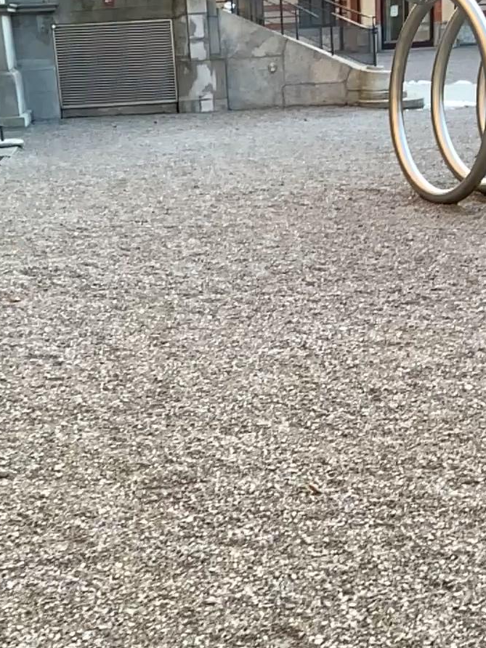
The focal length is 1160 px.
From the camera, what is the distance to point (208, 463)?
14.5 ft

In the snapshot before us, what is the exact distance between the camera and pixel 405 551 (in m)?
3.62

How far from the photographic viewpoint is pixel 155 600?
3372 millimetres

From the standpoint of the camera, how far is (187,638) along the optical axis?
3.15m

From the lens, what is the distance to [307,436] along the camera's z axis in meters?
4.65

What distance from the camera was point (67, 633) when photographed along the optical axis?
3.20m

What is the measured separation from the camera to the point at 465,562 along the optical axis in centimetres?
352
